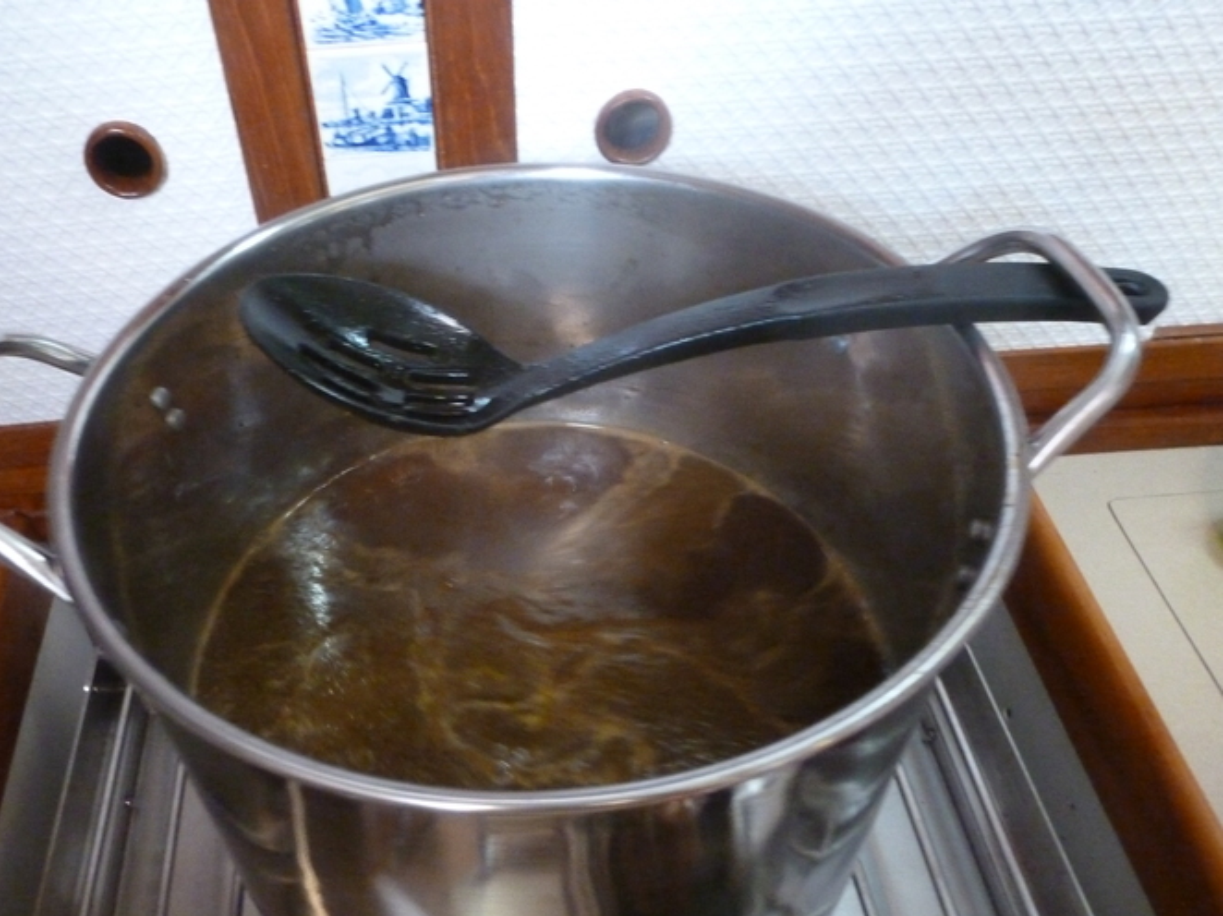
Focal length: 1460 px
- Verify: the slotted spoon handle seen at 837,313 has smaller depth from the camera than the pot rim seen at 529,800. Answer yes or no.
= no
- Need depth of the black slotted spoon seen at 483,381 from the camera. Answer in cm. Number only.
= 57.2
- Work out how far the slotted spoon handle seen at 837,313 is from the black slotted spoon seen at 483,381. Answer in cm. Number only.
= 14.7
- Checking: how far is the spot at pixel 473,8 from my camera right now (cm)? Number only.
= 53.4
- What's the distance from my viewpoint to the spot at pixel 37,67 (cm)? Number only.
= 54.5
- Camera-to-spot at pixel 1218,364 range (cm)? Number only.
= 67.6
